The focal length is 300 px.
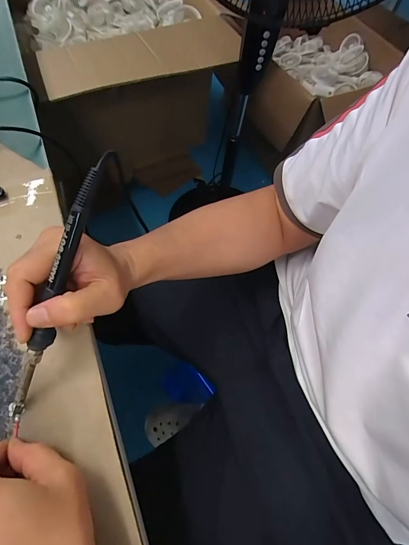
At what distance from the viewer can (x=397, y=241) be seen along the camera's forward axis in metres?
0.24

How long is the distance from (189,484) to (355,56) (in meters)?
1.52

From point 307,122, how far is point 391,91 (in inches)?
35.55

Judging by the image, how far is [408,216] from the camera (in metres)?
0.23

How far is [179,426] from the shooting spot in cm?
73.3

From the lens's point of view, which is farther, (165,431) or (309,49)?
(309,49)

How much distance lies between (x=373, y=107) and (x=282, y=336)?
0.899 feet

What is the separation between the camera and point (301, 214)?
13.61 inches

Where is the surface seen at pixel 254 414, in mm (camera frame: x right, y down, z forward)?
(62, 184, 425)

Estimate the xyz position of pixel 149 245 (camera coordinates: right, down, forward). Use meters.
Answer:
(-0.057, -0.029, 0.300)

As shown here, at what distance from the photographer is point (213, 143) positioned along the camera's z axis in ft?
4.16

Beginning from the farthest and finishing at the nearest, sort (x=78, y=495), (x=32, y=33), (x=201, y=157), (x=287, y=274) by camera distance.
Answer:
(x=201, y=157)
(x=32, y=33)
(x=287, y=274)
(x=78, y=495)

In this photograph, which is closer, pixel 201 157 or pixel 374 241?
pixel 374 241

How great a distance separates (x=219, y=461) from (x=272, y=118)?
119.4cm

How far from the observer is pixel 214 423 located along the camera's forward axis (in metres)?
0.43

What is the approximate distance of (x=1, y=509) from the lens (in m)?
0.16

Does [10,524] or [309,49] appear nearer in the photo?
[10,524]

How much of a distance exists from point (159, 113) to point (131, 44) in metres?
0.32

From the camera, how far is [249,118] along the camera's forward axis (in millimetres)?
1172

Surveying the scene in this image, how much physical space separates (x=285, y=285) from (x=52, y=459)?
335mm

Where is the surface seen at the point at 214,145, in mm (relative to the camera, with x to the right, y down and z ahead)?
(42, -557, 1280)

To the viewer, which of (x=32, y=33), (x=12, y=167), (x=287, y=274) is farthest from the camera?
(x=32, y=33)

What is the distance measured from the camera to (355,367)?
304 mm
